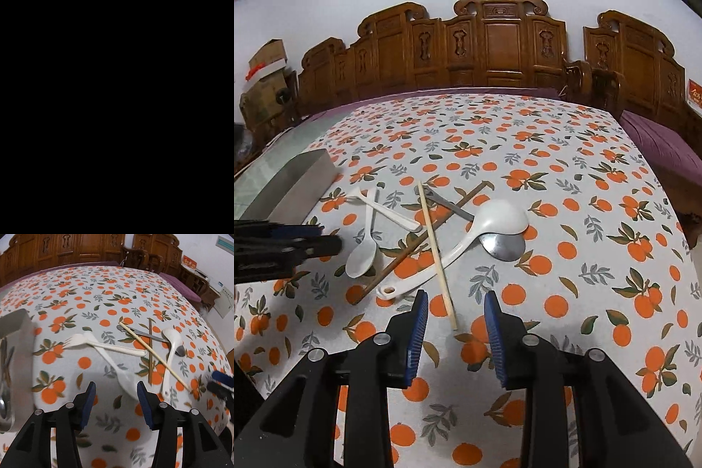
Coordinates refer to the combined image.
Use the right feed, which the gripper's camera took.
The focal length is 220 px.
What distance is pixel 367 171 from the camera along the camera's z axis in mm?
332

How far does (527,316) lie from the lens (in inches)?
6.65

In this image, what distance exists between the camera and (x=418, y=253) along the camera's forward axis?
0.715 ft

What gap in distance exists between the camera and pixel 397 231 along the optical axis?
0.239m

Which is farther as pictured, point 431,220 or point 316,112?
point 316,112

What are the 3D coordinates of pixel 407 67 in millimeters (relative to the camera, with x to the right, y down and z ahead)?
(-360, -1053, 1066)

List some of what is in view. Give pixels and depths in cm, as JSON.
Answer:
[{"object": "steel spoon", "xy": [503, 246], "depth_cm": 20.8}, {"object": "white plastic fork", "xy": [388, 212], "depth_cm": 25.0}]

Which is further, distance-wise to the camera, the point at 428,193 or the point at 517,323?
the point at 428,193

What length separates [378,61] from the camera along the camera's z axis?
3.491ft

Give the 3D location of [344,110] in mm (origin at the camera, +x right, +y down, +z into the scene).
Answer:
(-812, -850, 1154)

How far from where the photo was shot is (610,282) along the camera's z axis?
0.179m

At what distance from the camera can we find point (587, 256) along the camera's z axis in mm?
200

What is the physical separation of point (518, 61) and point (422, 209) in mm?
1181

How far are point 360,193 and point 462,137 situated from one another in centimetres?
20.3

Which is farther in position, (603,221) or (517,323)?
(603,221)

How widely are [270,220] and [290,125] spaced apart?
1.890 meters

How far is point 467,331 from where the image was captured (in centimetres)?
16.4

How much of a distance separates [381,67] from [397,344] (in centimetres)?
162.7
